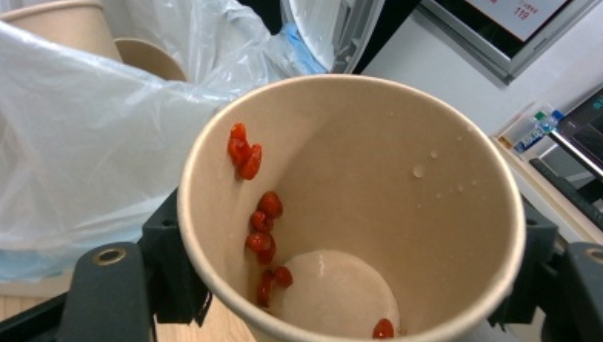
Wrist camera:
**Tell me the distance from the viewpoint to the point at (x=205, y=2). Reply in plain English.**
The point at (x=205, y=2) appears at a camera distance of 11.0 inches.

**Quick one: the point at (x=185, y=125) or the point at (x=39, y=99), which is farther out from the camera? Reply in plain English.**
Of the pair the point at (x=39, y=99) and the point at (x=185, y=125), the one farther out is the point at (x=185, y=125).

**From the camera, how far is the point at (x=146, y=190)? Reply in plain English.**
Looking through the camera, the point at (x=146, y=190) is about 7.2 inches away.

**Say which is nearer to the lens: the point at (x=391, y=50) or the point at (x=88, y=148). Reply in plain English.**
Between the point at (x=391, y=50) and the point at (x=88, y=148), the one that comes first in depth is the point at (x=88, y=148).

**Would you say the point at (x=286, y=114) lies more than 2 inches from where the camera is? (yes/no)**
yes

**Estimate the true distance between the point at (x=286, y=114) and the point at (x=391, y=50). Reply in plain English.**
Between the point at (x=286, y=114) and the point at (x=391, y=50), the distance is 65.8 inches.

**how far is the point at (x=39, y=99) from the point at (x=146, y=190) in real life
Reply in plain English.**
Between the point at (x=146, y=190) and the point at (x=39, y=99), the distance is 2.6 inches.

